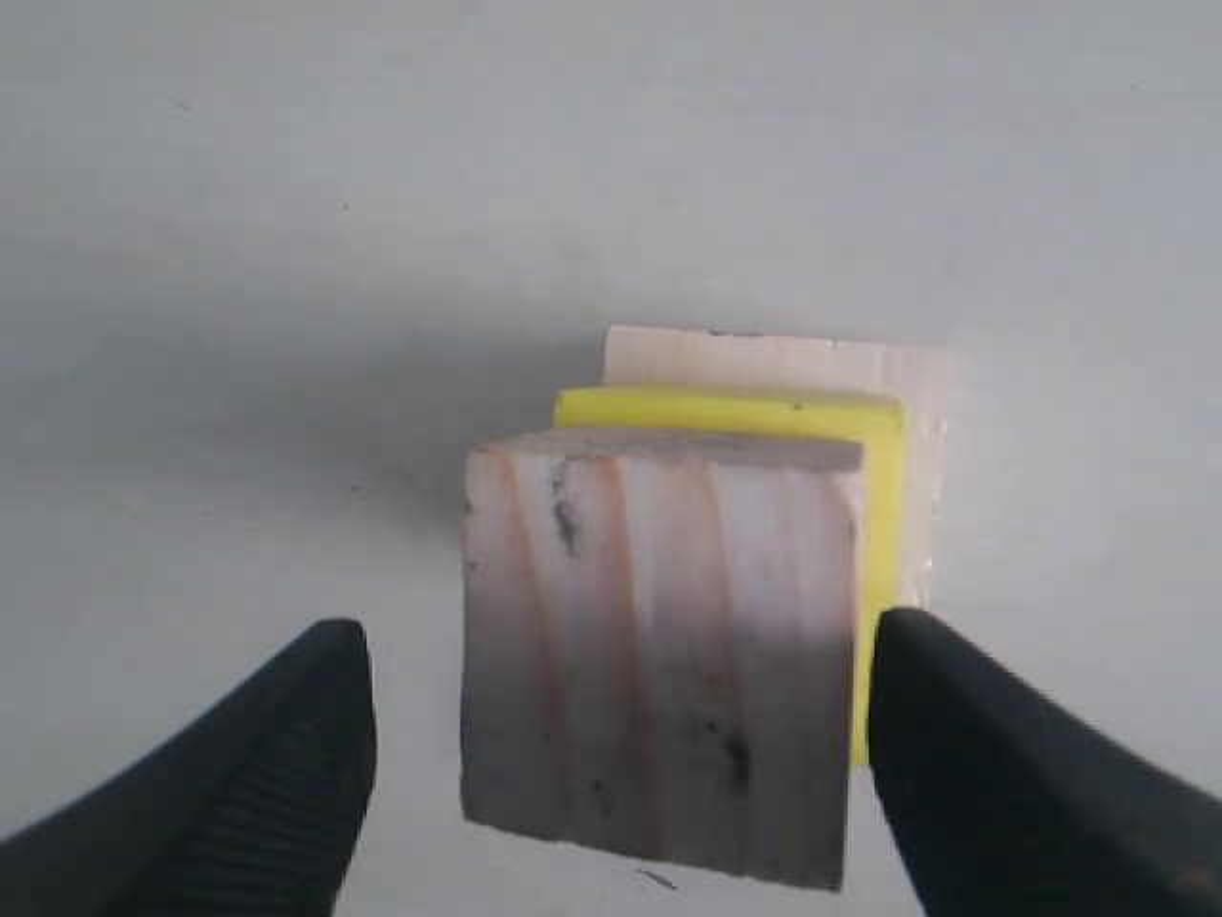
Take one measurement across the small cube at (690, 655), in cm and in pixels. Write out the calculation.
Real size: about 5.1 cm
Endpoints: (464, 642), (853, 665)
Apparent size = sqrt((853 - 464)^2 + (665 - 642)^2) = 390 px
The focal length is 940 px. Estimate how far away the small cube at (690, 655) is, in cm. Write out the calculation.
Distance from the camera = focal length * real size / apparent size = 940 * 5.1 / 390 = 12.3 cm
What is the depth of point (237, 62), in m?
0.354
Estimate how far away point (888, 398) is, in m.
0.209
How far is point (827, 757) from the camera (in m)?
0.114
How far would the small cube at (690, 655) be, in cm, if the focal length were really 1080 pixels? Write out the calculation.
Distance from the camera = focal length * real size / apparent size = 1080 * 5.1 / 390 = 14.1 cm
